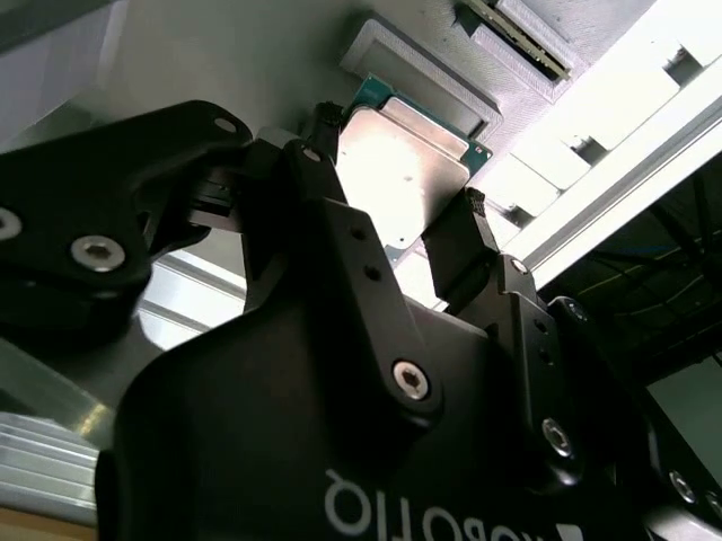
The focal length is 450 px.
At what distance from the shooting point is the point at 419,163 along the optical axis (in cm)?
15.0

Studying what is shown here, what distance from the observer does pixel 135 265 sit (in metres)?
0.066

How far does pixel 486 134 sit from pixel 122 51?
0.135 meters

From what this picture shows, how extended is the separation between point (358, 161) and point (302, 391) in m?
0.097

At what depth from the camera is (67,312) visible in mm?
60

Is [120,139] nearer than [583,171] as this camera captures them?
Yes

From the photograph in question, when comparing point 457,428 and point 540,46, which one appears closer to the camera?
point 457,428

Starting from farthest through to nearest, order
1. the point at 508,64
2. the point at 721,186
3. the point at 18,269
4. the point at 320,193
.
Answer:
the point at 721,186 → the point at 508,64 → the point at 320,193 → the point at 18,269

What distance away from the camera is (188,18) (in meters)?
0.148

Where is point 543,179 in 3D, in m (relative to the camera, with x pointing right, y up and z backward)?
(0.081, 0.039, -0.195)

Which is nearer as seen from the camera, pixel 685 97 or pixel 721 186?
pixel 685 97

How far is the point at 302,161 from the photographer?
116mm

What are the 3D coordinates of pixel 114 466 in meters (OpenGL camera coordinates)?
(-0.031, -0.025, -0.056)

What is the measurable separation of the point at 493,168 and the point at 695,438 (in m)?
1.268

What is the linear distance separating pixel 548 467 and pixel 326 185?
77mm

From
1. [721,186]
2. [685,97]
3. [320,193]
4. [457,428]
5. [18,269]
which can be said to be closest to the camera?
[18,269]

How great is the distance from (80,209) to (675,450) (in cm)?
12.4

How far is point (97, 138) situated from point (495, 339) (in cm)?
9.3

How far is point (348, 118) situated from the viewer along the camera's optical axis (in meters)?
0.144

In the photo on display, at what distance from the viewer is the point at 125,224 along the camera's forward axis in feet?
0.231

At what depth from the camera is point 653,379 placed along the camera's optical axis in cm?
114.1

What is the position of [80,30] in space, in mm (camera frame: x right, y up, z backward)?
(-87, 74, -138)

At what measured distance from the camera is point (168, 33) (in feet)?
0.498
